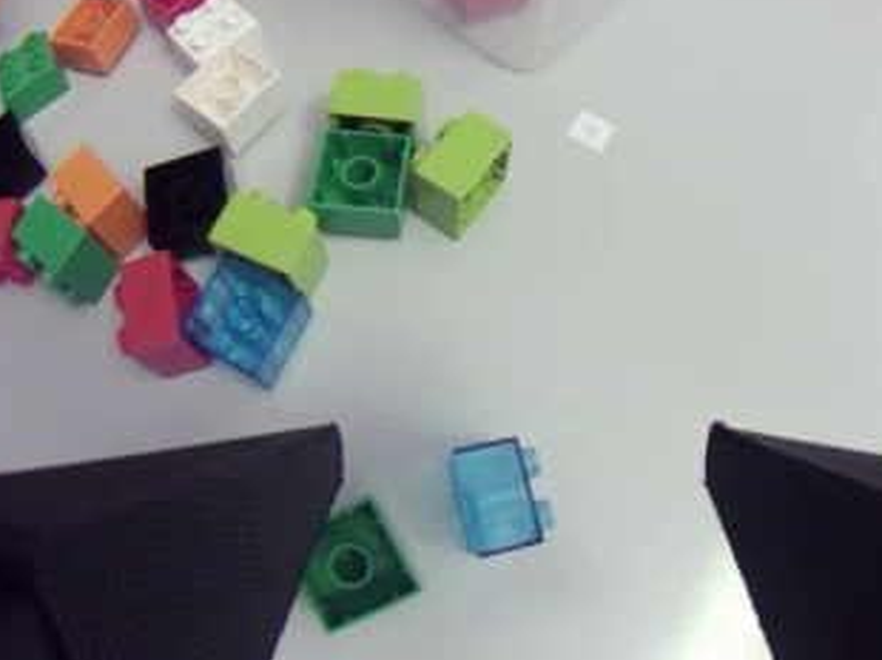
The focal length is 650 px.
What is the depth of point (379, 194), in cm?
22.1
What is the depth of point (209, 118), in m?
0.213
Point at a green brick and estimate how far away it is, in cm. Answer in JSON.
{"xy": [359, 564], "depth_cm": 17.3}
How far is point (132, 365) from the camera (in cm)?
19.7
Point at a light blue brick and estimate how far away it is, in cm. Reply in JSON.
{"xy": [496, 493], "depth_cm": 17.1}
